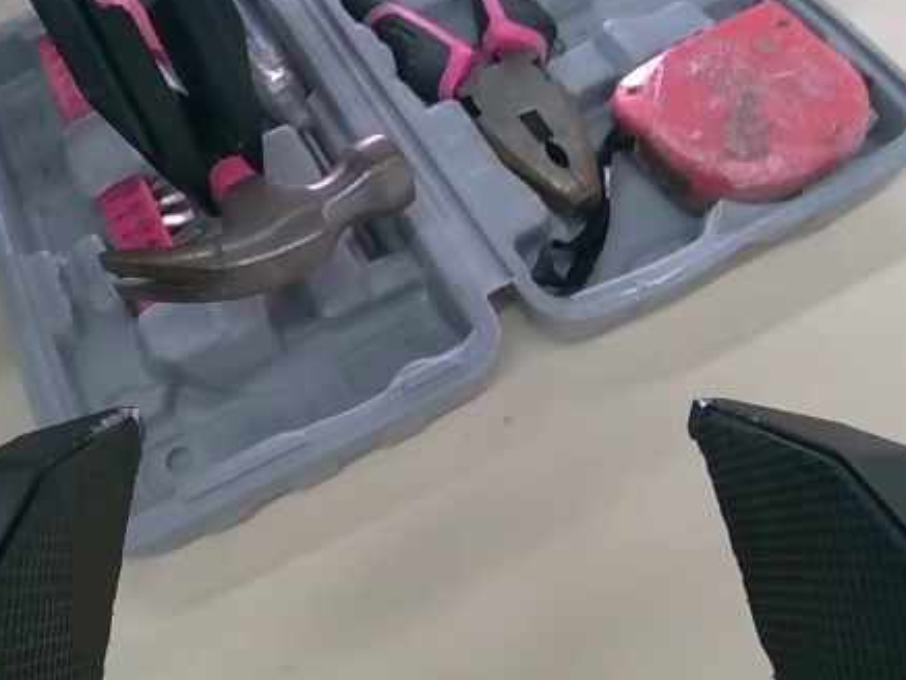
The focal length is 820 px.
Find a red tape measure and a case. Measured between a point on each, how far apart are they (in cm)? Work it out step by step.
Red tape measure: pixel (743, 102), depth ≈ 22.1 cm
Case: pixel (299, 380), depth ≈ 21.8 cm
Difference in the image plane ≈ 14.1 cm
Depth difference = 22.1 - 21.8 = 0.3 cm
Straight-line distance = √(difference in the image plane² + depth difference²) = √(14.1² + 0.3²) = 14.1 cm
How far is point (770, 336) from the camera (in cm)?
21.4
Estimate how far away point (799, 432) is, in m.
0.082
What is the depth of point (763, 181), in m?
0.209
